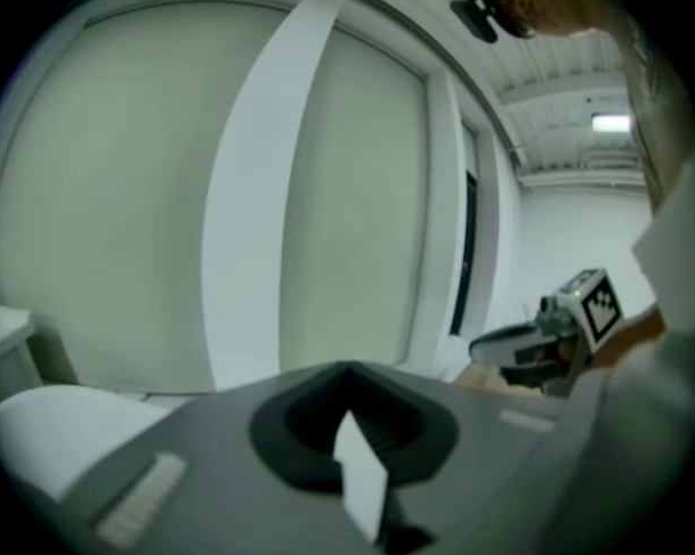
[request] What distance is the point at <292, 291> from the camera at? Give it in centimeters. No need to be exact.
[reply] 63
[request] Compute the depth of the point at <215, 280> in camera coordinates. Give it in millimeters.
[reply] 366
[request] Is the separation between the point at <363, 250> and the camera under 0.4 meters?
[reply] No
